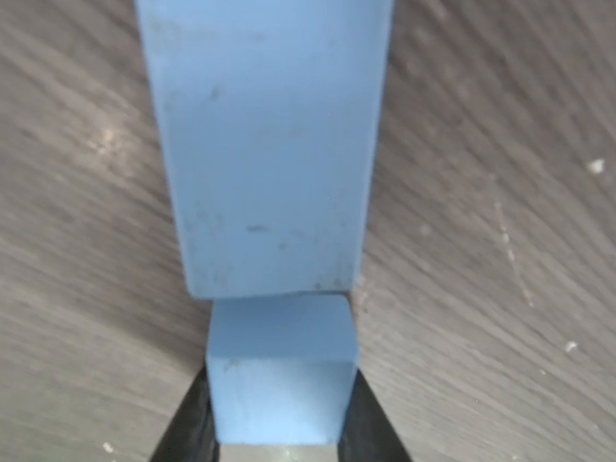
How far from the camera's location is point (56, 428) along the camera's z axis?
103mm

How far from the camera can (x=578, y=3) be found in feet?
0.190

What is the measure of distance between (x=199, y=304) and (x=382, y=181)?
47 millimetres

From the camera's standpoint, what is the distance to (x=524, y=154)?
0.073 metres

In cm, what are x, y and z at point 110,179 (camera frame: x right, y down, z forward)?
(-3.6, -0.9, 6.3)

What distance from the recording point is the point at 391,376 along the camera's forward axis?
4.31 inches

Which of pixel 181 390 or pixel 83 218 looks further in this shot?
pixel 181 390

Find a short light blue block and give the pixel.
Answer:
[279,395]

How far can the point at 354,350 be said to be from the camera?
3.06 inches

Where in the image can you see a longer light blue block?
(265, 82)

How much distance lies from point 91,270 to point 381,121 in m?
0.064

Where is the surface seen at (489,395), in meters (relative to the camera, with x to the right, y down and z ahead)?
(0.053, 0.044, 0.121)

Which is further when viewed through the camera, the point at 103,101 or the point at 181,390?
the point at 181,390

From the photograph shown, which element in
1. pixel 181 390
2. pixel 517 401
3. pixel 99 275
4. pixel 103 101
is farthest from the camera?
pixel 517 401

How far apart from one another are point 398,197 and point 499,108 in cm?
2.2

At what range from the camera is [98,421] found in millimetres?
103

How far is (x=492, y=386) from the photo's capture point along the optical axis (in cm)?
11.9

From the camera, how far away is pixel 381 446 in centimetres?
7.6

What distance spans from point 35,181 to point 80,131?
1.3cm
